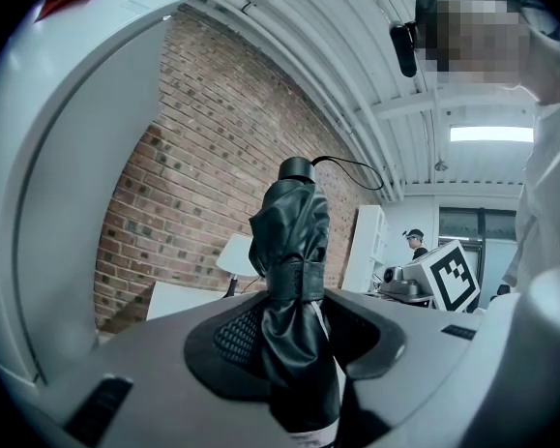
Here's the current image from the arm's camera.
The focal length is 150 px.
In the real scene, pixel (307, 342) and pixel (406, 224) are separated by 128 in, point to point.
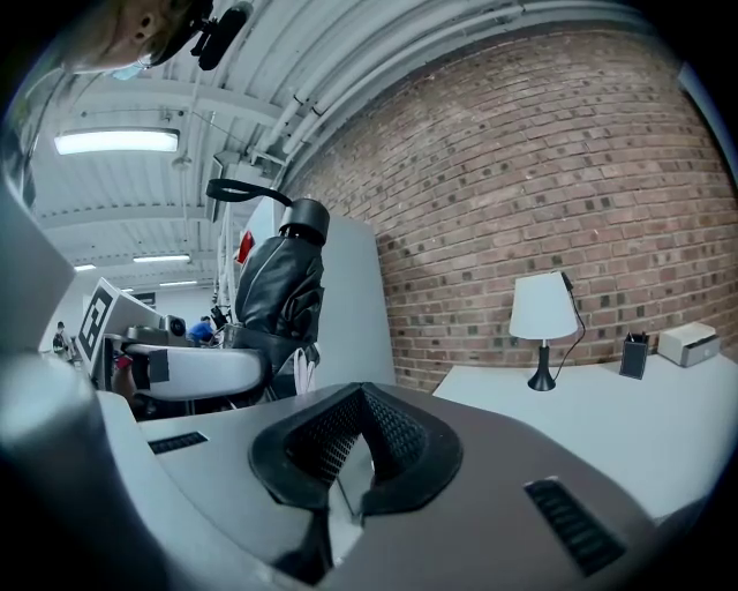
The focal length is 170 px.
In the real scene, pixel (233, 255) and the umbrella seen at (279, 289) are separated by 40 in, point to point.
